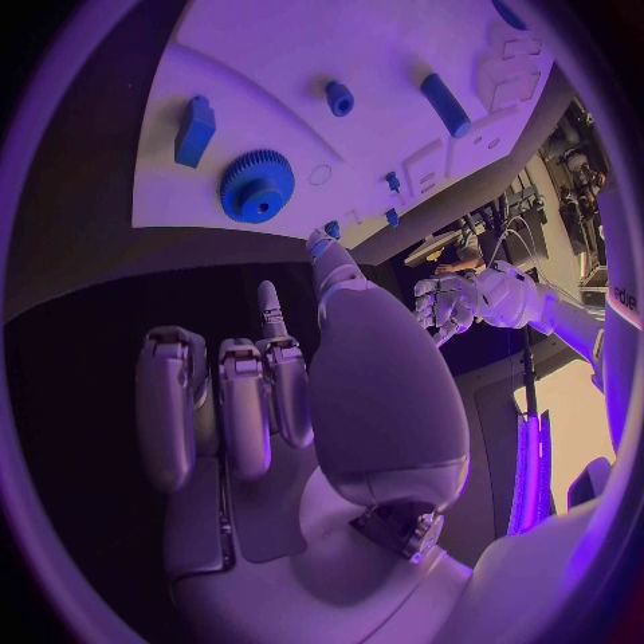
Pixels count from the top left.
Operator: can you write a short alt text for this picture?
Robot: a robot hand reaches toward a white board holding blue parts, under purple light.
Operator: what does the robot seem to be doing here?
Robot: handling parts on an assembly board
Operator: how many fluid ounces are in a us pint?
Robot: 16 fluid ounces
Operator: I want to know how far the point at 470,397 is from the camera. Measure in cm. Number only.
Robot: 181.4
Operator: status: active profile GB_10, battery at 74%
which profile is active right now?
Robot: the active profile is GB_10.
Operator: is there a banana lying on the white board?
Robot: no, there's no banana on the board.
